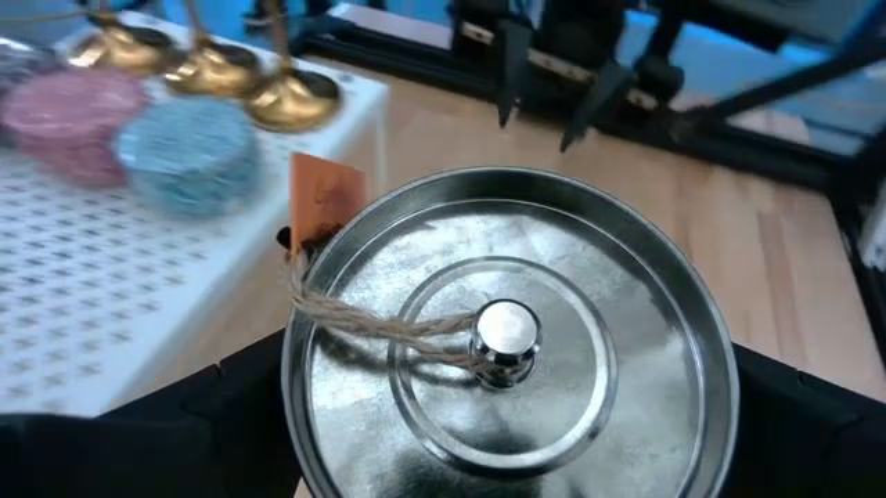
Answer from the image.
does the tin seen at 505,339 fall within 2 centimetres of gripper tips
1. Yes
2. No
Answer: 2.
